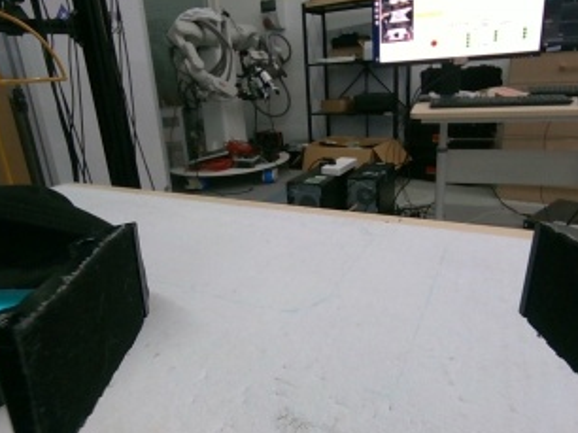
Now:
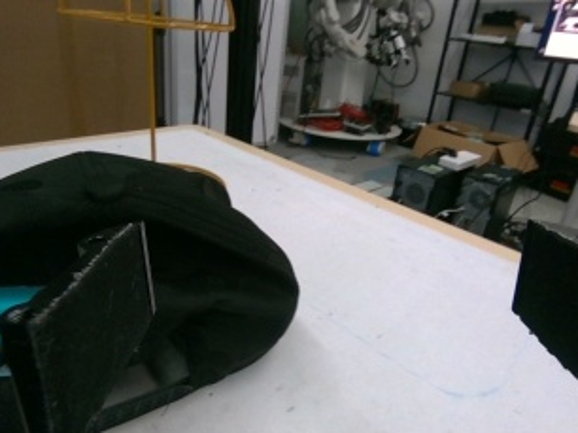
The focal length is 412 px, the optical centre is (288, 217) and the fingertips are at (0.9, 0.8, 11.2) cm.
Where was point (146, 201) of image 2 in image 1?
out of view
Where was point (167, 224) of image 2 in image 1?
[4, 219]
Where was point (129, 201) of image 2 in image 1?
out of view
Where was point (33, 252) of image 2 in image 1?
out of view
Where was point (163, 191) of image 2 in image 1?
out of view
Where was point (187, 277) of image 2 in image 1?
[33, 260]
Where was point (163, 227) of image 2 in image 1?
[1, 223]
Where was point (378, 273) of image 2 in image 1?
[237, 250]
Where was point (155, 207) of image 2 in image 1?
out of view
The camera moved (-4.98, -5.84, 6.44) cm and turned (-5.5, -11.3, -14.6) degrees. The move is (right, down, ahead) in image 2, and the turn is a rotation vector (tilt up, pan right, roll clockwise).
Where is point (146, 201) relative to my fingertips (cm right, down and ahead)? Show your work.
Same point in image 1: out of view, so can't triangulate
Depth by eye ≈ 18.1 cm
Right of the camera = (x − centre x) × depth / focal length = (146 − 288) × 18.1 / 412 = -6.2 cm
Down from the camera = (y − centre y) × depth / focal length = (201 − 217) × 18.1 / 412 = -0.7 cm
From the fingertips = (right, down, depth) − fingertips = (-6.2, -0.7, 18.1) − (0.9, 0.8, 11.2) = (-7.1, -1.5, 6.9) cm
Would the fingertips close on that exact spot? no
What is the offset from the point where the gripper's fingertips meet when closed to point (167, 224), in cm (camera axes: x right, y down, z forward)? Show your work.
Same point in image 1: (4, 219)
Lens distortion: small
Without the rotation = (4, 219) rotated by (5.5, 11.3, 14.6) degrees = (120, 126)
Disparity in y = 126 − 224 = -98 px
Pixels from centre = 126 − 217 = -91 px
Depth = (focal length × move down − pixels from centre × move ahead) / disparity = (412 × (-5.84) − (-91) × 6.44) / (-98) = (-2406.08 − (-586.04)) / (-98) = -1820.04 / (-98) = 18.6 cm
Right of the camera = (x − centre x) × depth / focal length = (167 − 288) × 18.6 / 412 = -5.5 cm
Down from the camera = (y − centre y) × depth / focal length = (224 − 217) × 18.6 / 412 = 0.3 cm
From the fingertips = (right, down, depth) − fingertips = (-5.5, 0.3, 18.6) − (0.9, 0.8, 11.2) = (-6.4, -0.5, 7.4) cm
Would the fingertips close on that exact spot? no
